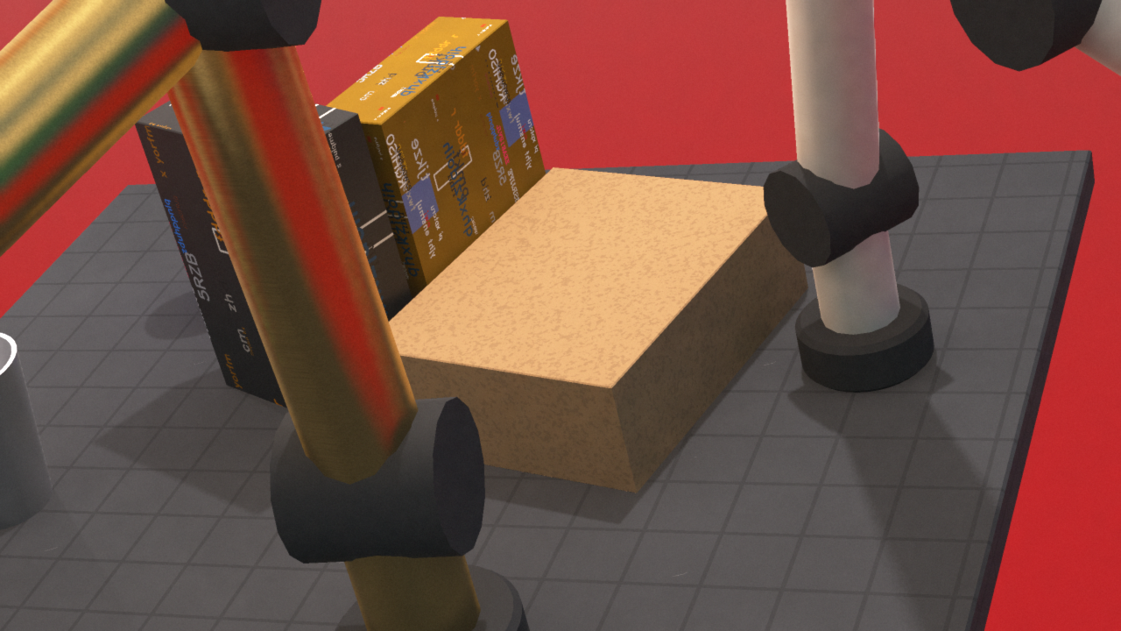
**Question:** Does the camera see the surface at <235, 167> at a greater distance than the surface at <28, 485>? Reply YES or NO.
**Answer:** NO

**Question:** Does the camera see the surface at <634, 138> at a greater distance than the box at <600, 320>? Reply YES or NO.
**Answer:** YES

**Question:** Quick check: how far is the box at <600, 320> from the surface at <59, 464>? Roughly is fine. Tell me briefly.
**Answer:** Straight-line distance, the box at <600, 320> to the surface at <59, 464>: 0.4 m.

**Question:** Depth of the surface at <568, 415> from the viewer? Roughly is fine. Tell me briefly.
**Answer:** The distance between the lens and the surface at <568, 415> is 1.3 m.

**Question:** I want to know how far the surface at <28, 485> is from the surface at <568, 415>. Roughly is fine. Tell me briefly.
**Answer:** The distance separating the surface at <28, 485> and the surface at <568, 415> is roughly 0.4 m.

